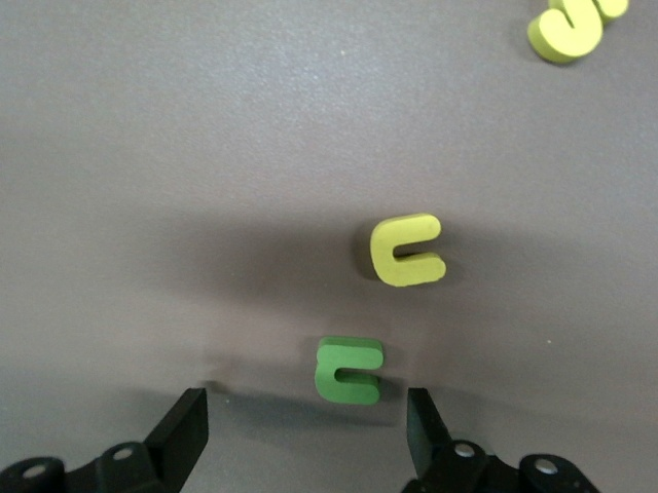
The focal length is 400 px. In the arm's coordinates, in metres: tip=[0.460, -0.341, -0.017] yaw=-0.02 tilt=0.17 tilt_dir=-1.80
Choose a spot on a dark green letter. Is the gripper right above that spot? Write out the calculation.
Dark green letter: pixel (331, 368)
Going straight down, the gripper lands at: (307, 401)
Offset right in the picture ≈ 0.011 m
Offset up in the picture ≈ 0.023 m
Picture right, in the arm's axes = (cos(yaw), sin(yaw)) = (cos(-0.02), sin(-0.02)) = (1.000, -0.020)
Picture up, in the arm's axes = (-sin(yaw), cos(yaw)) = (0.020, 1.000)
Move = offset right × picture right + offset up × picture up = 0.011 × (1.000, -0.020) + 0.023 × (0.020, 1.000) = (0.011, 0.023) m
New position = tip + move = (0.460, -0.341) + (0.011, 0.023) = (0.471, -0.318) m
Length of the move = √(0.011² + 0.023²) = 0.025 m
Lined up (within 0.02 m)? 0.025 ≥ 0.02, so no
